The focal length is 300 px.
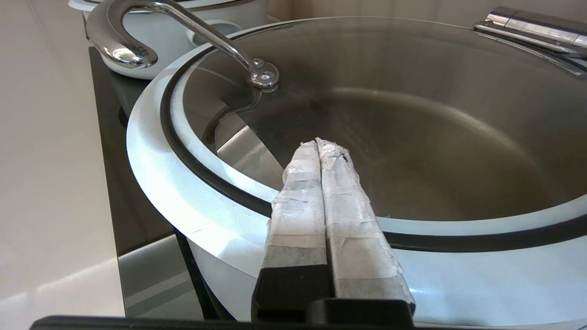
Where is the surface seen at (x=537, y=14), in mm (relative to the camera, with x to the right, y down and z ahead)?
(235, -146, 281)

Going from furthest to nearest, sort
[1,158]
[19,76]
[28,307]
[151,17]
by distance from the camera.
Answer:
1. [19,76]
2. [151,17]
3. [1,158]
4. [28,307]

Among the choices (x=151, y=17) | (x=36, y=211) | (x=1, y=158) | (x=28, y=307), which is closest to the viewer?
(x=28, y=307)

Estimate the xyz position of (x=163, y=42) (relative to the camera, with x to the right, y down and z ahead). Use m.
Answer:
(-0.188, -0.178, 0.421)

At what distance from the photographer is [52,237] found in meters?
0.235

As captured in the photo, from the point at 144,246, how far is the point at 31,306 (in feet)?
0.256

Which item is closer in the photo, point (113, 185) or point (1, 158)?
point (113, 185)

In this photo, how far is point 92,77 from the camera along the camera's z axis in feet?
1.584

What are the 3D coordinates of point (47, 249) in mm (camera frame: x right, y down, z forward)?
(-193, 65, 228)

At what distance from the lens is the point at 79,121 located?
37.3 centimetres

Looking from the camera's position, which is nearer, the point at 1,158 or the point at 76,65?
the point at 1,158

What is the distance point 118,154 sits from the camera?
31.1 cm

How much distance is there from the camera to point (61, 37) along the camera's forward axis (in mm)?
668

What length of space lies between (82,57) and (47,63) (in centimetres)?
5.8

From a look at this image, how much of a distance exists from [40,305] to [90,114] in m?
0.262

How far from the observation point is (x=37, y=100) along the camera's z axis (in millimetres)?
429

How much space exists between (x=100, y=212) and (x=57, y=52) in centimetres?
53.7

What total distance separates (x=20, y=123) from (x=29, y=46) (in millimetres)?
379

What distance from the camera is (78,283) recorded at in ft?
0.701

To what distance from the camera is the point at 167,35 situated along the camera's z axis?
41.6 centimetres

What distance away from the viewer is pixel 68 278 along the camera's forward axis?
0.215 meters

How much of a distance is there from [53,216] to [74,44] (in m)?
0.550

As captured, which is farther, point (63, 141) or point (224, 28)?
point (224, 28)
